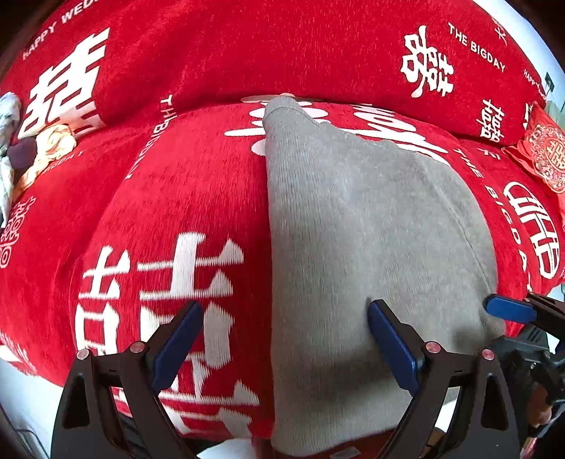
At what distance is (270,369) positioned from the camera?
0.451ft

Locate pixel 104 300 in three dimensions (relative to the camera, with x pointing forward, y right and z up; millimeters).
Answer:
(149, -171, -57)

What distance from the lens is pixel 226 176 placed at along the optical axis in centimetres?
22.3

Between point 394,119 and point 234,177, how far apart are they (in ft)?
1.275

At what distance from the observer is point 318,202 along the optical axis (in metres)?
0.129

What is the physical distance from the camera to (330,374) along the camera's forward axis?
0.093m

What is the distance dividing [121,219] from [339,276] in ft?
0.768

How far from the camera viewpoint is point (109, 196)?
0.246 m

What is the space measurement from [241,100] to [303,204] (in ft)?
1.270

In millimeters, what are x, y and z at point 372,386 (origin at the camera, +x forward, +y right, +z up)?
(92, 48, -79)

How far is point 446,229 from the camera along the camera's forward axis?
0.463 feet

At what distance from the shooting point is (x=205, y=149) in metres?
0.260

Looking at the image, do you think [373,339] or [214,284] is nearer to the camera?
[373,339]

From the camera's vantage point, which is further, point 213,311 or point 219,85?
point 219,85

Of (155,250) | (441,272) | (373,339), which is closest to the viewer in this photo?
(373,339)

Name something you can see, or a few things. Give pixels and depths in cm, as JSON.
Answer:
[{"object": "grey knitted garment", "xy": [353, 247], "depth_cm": 12.0}]

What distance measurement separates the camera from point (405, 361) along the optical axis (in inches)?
2.58

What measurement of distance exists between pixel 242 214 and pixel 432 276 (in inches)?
6.39
